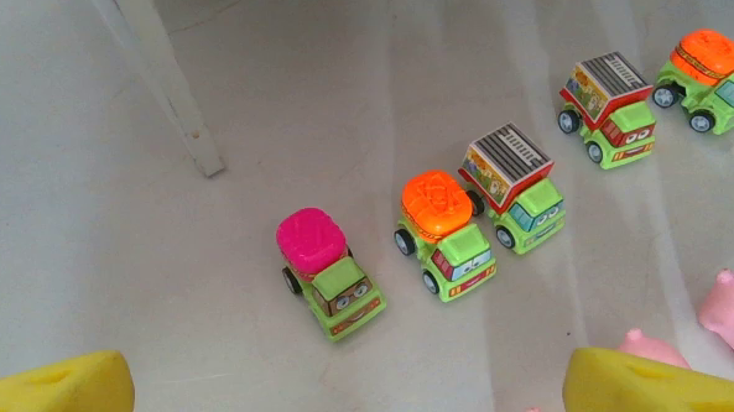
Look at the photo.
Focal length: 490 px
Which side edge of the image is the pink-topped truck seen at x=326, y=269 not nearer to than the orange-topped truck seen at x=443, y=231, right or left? right
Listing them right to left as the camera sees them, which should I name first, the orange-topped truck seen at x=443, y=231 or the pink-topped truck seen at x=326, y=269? the orange-topped truck
